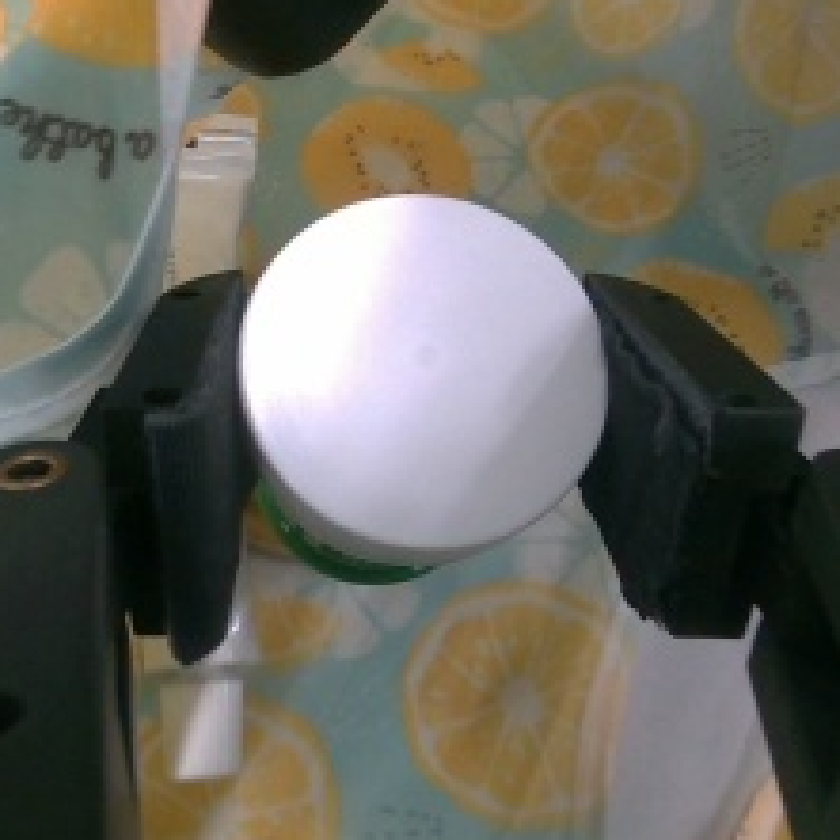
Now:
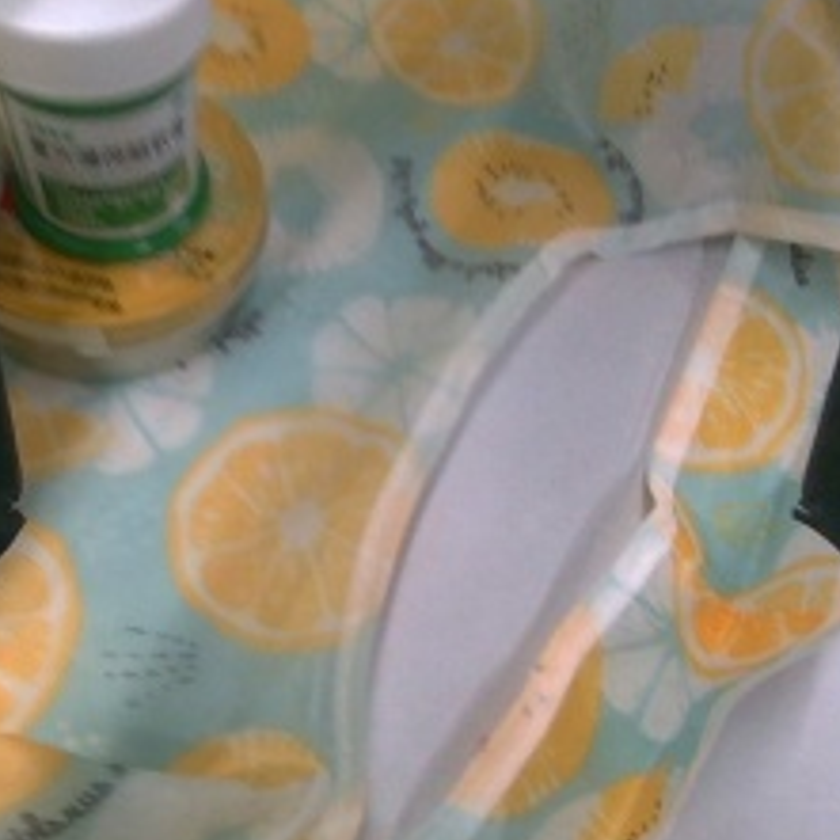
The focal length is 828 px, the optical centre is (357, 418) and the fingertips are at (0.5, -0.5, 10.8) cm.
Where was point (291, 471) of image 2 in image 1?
[504, 646]
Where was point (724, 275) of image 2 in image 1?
out of view
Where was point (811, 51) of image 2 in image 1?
out of view
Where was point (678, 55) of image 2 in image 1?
out of view
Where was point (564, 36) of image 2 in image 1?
[726, 159]
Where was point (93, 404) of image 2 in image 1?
[321, 591]
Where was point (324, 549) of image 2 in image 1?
[548, 729]
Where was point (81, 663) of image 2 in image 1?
out of view
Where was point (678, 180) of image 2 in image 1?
out of view
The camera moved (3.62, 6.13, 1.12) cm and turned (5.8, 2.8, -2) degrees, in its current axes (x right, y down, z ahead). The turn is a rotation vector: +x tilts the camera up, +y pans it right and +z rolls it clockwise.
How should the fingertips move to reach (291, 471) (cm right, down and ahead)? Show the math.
Match in image 1: (504, 646)
Lens distortion: small
Corrected for the turn = (504, 646) rotated by (-5.8, -2.8, 2) degrees = (457, 742)
Parallax in y = 742 − 471 = 271 px
Pixels from centre = 742 − 418 = 324 px
Depth = (focal length × move down − pixels from centre × move ahead) ÷ parallax = (828 × 6.13 − 324 × 1.12) ÷ 271 = (5075.64 − 362.88) ÷ 271 = 4712.76 ÷ 271 = 17.4 cm
Right of the camera = (x − centre x) × depth ÷ focal length = (291 − 357) × 17.4 ÷ 828 = -1.4 cm
Down from the camera = (y − centre y) × depth ÷ focal length = (471 − 418) × 17.4 ÷ 828 = 1.1 cm
Offset = (right, down, depth) − fingertips = (-1.4, 1.1, 17.4) − (0.5, -0.5, 10.8) = (-1.9, 1.6, 6.6) cm
Between the fingers? no
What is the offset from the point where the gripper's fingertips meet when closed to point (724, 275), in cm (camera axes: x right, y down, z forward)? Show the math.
Match in image 1: out of view, so can't triangulate
Depth ≈ 20.8 cm
Right of the camera = (x − centre x) × depth ÷ focal length = (724 − 357) × 20.8 ÷ 828 = 9.2 cm
Down from the camera = (y − centre y) × depth ÷ focal length = (275 − 418) × 20.8 ÷ 828 = -3.6 cm
Offset = (right, down, depth) − fingertips = (9.2, -3.6, 20.8) − (0.5, -0.5, 10.8) = (8.7, -3.1, 10.0) cm
Between the fingers? no
